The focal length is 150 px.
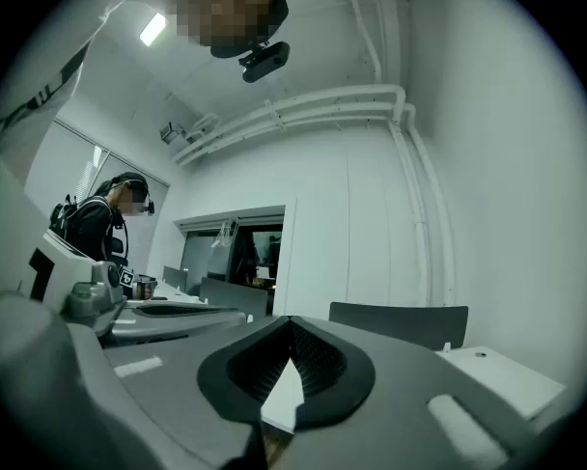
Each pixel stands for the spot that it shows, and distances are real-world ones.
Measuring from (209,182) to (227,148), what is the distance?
79.1 centimetres

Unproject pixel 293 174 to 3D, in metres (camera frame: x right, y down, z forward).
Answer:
(-0.004, -0.616, 1.415)

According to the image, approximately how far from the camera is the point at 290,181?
139.3 cm

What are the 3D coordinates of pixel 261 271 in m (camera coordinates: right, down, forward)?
(-0.368, 0.417, 1.599)

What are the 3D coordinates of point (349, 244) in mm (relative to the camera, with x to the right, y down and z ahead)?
(395, 66, 979)

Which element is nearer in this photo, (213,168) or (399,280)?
(399,280)

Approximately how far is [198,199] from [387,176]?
2483 mm

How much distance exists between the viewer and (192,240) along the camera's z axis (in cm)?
225.3

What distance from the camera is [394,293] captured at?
0.765m

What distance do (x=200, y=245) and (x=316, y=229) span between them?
197.7 centimetres

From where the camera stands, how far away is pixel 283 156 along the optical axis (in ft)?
5.182

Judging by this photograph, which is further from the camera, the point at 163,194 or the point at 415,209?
the point at 163,194

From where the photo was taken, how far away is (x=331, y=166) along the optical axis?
127.2 cm

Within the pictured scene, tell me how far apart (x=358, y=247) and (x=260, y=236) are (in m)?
1.142

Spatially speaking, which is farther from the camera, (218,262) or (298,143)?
(218,262)

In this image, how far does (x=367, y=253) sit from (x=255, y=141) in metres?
2.161

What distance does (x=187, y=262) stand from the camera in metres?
2.137

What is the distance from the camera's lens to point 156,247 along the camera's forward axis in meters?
1.694

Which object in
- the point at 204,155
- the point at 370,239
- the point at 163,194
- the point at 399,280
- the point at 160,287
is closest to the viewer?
the point at 399,280

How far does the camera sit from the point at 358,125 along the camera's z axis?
134.4cm

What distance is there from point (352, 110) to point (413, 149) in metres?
0.691

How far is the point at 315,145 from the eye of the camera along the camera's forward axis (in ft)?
4.779

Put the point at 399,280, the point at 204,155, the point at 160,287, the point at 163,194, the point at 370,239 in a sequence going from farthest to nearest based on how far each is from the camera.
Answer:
the point at 204,155, the point at 163,194, the point at 160,287, the point at 370,239, the point at 399,280
